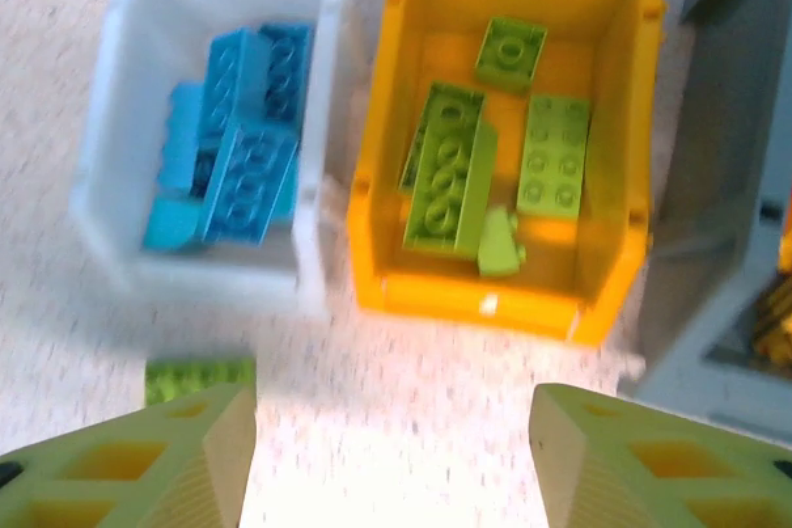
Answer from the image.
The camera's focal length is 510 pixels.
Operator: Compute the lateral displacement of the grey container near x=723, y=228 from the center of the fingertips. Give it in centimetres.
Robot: right: 12.1 centimetres
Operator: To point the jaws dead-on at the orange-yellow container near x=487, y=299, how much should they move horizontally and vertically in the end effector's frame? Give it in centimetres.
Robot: right: 4.7 centimetres; down: 6.8 centimetres
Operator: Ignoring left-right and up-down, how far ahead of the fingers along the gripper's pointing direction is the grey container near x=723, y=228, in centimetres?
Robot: approx. 9.5 centimetres
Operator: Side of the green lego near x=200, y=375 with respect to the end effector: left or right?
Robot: left
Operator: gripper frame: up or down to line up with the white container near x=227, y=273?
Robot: down
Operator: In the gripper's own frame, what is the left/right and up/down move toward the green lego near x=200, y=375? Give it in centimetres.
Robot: left: 10.5 centimetres; down: 13.3 centimetres
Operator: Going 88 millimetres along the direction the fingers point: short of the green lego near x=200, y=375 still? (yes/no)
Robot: yes
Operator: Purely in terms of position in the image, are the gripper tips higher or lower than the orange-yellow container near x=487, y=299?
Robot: lower
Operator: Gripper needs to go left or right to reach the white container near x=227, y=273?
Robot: left
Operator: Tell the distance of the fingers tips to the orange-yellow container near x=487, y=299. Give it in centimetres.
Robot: approx. 15.5 centimetres
